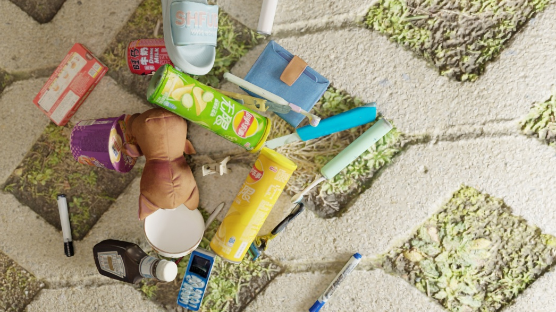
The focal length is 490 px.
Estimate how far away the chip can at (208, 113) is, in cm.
84.3
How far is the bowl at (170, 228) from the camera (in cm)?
92.5
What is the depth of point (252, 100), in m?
0.868
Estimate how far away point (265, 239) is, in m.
0.905
